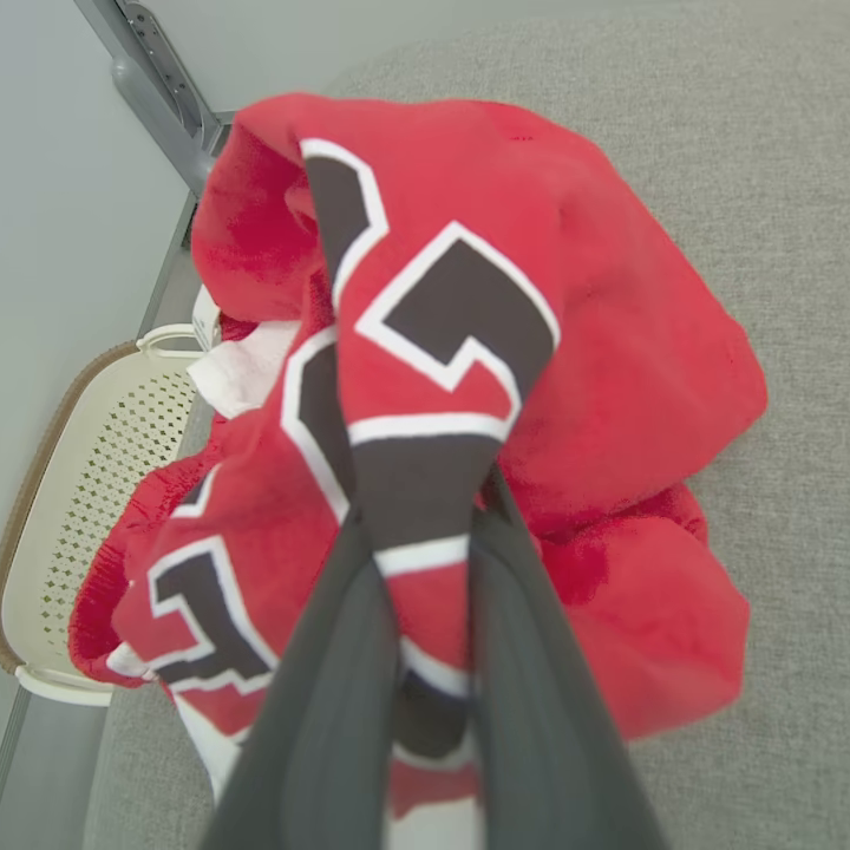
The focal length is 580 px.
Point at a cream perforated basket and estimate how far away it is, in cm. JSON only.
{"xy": [112, 438], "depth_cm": 56.5}
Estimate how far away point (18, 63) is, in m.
0.481
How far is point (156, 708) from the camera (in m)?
0.208
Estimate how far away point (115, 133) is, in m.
0.596
